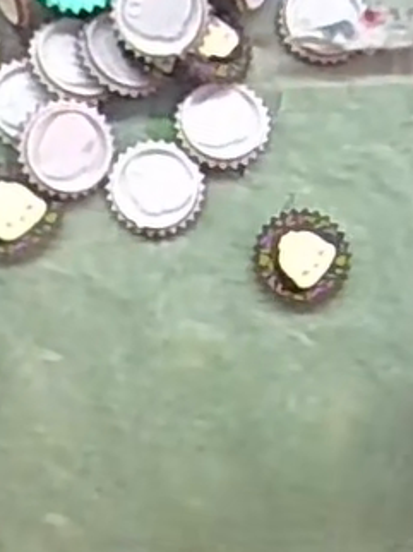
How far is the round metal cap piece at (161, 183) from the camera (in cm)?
31.0
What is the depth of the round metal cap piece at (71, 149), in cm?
30.4
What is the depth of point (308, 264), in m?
0.310
